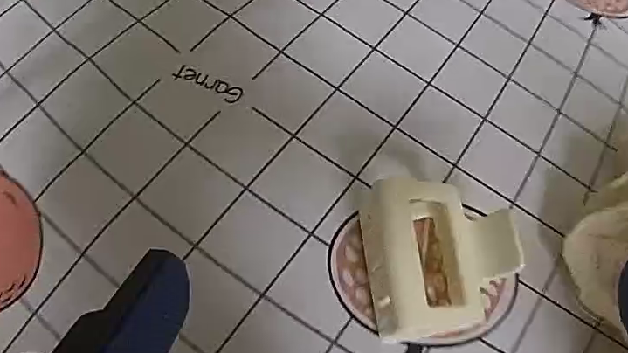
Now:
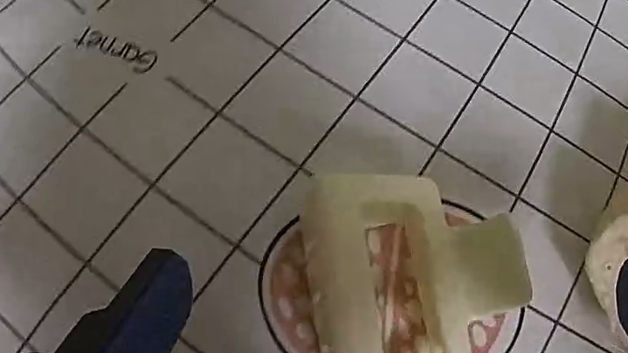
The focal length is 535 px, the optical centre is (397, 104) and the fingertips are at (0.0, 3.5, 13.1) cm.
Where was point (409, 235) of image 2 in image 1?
[437, 227]
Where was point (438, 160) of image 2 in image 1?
[456, 174]
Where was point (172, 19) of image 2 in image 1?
[252, 62]
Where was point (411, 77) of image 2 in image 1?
[435, 112]
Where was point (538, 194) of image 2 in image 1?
[528, 201]
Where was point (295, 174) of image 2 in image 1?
[353, 182]
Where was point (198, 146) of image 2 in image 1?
[279, 160]
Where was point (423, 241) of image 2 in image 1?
[449, 230]
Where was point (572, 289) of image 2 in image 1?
[553, 271]
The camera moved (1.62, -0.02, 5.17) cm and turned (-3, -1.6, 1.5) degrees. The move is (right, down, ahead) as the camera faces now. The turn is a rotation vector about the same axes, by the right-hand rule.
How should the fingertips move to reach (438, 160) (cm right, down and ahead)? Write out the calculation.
In image 1: (456, 174)
Lens distortion: small
With the camera's turn undone = (456, 174) rotated by (3, 1.6, -1.5) degrees = (472, 144)
Parallax in x = 472 − 438 = 34 px
Pixels from centre = 472 − 397 = 75 px
Depth = (focal length × move right − pixels from centre × move ahead) / parallax = (535 × 1.62 − 75 × 5.17) / 34 = (866.7 − 387.75) / 34 = 478.95 / 34 = 14.1 cm
Right of the camera = (x − centre x) × depth / focal length = (438 − 397) × 14.1 / 535 = 1.1 cm
Down from the camera = (y − centre y) × depth / focal length = (160 − 104) × 14.1 / 535 = 1.5 cm
From the fingertips = (right, down, depth) − fingertips = (1.1, 1.5, 14.1) − (0.0, 3.5, 13.1) = (1.1, -2.0, 1.0) cm
Between the fingers? no
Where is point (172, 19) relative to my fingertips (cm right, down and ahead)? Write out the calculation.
In image 1: (252, 62)
Lens distortion: too large to triangulate
Depth ≈ 14.6 cm
Right of the camera ≈ -6.6 cm
Down from the camera ≈ -2.5 cm
From the fingertips = (right, down, depth) − fingertips = (-6.6, -2.5, 14.6) − (0.0, 3.5, 13.1) = (-6.6, -6.0, 1.5) cm
Between the fingers? no
